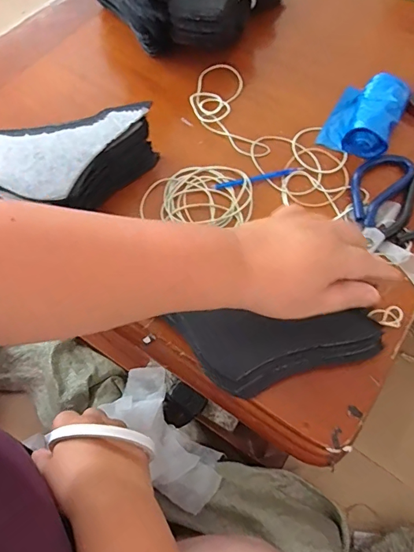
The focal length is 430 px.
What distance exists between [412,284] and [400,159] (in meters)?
0.150

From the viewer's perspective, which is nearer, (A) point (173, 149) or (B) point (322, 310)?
(B) point (322, 310)

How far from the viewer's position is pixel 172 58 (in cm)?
54.9

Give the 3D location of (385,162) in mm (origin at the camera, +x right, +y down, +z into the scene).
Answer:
(200, -127, 480)

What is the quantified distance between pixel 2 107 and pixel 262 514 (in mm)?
621

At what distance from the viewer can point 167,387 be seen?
68.2 cm

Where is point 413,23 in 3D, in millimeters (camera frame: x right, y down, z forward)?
(269, -328, 557)

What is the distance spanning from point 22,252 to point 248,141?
33.4 cm

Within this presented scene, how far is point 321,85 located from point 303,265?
0.341 meters

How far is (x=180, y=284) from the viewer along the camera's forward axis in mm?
273

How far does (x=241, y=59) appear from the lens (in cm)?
56.0

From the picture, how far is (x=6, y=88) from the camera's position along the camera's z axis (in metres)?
0.525

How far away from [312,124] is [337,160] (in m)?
0.060

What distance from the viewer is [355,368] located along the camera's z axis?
1.267ft

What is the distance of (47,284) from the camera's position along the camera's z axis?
0.825 ft

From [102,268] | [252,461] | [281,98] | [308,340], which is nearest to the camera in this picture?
[102,268]

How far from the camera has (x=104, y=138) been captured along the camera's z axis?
1.356 feet

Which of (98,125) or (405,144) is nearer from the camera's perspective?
(98,125)

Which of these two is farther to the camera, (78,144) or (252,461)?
(252,461)

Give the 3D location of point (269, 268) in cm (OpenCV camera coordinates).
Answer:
(4.2, -0.5, 28.6)

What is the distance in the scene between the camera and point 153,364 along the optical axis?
0.706 metres

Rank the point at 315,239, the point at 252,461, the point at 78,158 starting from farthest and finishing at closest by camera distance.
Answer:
the point at 252,461 > the point at 78,158 > the point at 315,239

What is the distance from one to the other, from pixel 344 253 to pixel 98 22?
0.512 m
